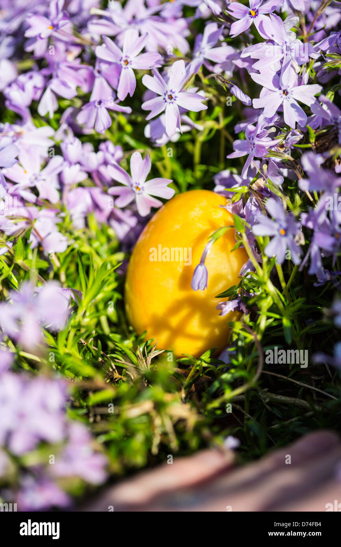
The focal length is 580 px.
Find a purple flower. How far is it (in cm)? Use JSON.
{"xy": [171, 97], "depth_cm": 18.8}
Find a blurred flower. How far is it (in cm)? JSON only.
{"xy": [284, 95], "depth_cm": 18.1}
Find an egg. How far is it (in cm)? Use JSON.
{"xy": [175, 275], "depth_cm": 19.2}
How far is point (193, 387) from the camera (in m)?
0.19
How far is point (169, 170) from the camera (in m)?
0.23
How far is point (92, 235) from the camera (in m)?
0.22
